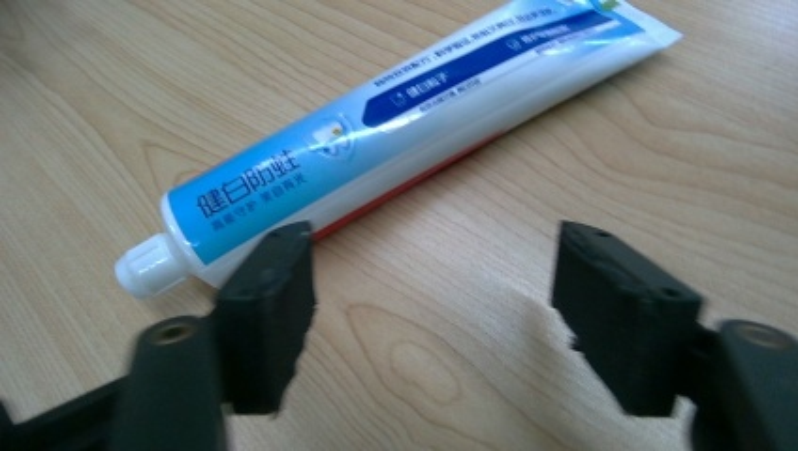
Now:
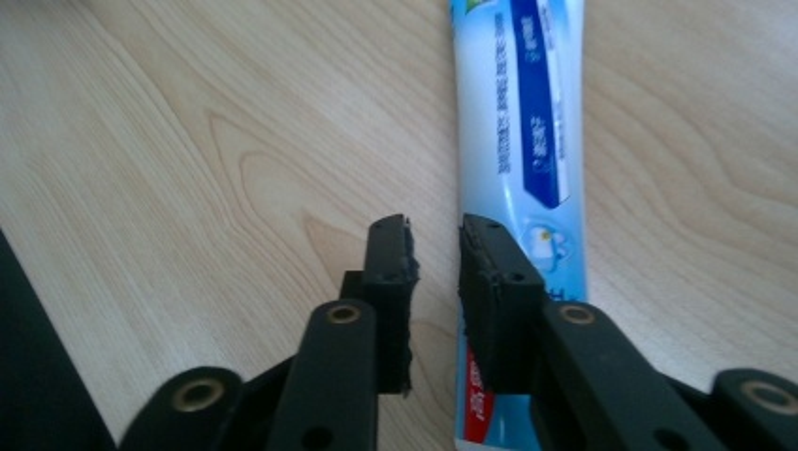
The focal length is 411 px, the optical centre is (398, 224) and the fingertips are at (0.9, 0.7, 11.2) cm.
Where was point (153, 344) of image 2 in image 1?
[89, 374]
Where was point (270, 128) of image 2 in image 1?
[202, 147]
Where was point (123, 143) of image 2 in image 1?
[61, 185]
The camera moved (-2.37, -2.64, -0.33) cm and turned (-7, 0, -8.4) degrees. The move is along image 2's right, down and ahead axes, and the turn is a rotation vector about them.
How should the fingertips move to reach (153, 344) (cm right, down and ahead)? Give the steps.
In image 1: (89, 374)
Lens distortion: small
Without the rotation = (89, 374) rotated by (7, 0, 8.4) degrees = (84, 275)
Shift in x = 84 - 153 = -69 px
Pixels from centre = 84 - 398 = -314 px
Depth = (focal length · move right - pixels from centre · move ahead) / shift = (411 · (-2.37) - (-314) · (-0.33)) / (-69) = (-974.07 - 103.62) / (-69) = -1077.69 / (-69) = 15.6 cm
Right of the camera = (x - centre x) · depth / focal length = (153 - 398) · 15.6 / 411 = -9.3 cm
Down from the camera = (y - centre y) · depth / focal length = (344 - 224) · 15.6 / 411 = 4.6 cm
Offset = (right, down, depth) - fingertips = (-9.3, 4.6, 15.6) - (0.9, 0.7, 11.2) = (-10.2, 3.9, 4.4) cm
Is that point where the fingertips would close? no
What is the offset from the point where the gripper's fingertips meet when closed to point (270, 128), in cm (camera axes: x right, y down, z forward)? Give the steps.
In image 1: (202, 147)
Lens distortion: small
Without the rotation = (202, 147) rotated by (7, 0, 8.4) degrees = (213, 64)
Shift in y = 64 - 128 = -64 px
Pixels from centre = 64 - 224 = -160 px
Depth = (focal length · move down - pixels from centre · move ahead) / shift = (411 · (-2.64) - (-160) · (-0.33)) / (-64) = (-1085.04 - 52.8) / (-64) = -1137.84 / (-64) = 17.8 cm
Right of the camera = (x - centre x) · depth / focal length = (270 - 398) · 17.8 / 411 = -5.5 cm
Down from the camera = (y - centre y) · depth / focal length = (128 - 224) · 17.8 / 411 = -4.2 cm
Offset = (right, down, depth) - fingertips = (-5.5, -4.2, 17.8) - (0.9, 0.7, 11.2) = (-6.4, -4.9, 6.6) cm
Is that point where the fingertips would close? no
